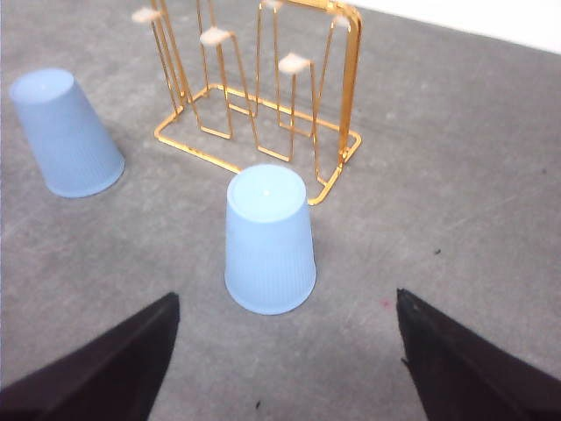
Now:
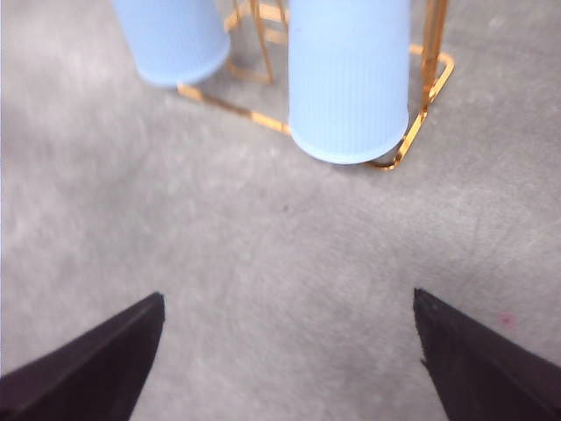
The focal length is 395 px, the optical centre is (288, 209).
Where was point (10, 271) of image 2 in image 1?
out of view
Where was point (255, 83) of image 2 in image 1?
[218, 138]
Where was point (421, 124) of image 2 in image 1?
[337, 176]
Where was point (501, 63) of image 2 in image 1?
[392, 142]
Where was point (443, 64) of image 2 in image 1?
[354, 139]
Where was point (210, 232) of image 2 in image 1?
[177, 241]
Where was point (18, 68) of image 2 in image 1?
[10, 106]
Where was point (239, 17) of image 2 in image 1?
[208, 91]
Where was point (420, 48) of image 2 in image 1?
[338, 126]
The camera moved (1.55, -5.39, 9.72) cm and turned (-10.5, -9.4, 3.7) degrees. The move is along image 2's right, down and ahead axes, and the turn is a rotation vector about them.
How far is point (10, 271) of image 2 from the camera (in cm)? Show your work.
In image 1: out of view, so can't triangulate
Estimated depth ≈ 31.2 cm
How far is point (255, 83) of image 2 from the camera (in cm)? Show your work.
In image 1: (218, 138)
Lens distortion: small
With the camera's turn undone = (218, 138) rotated by (10.5, 9.4, -3.7) degrees = (275, 64)
Parallax in x = 275 − 255 = 20 px
Pixels from centre = 275 − 288 = -13 px
Depth = (focal length × move right − pixels from centre × move ahead) / parallax = (395 × 1.55 − (-13) × 9.72) / 20 = (612.25 − (-126.36)) / 20 = 738.61 / 20 = 36.9 cm
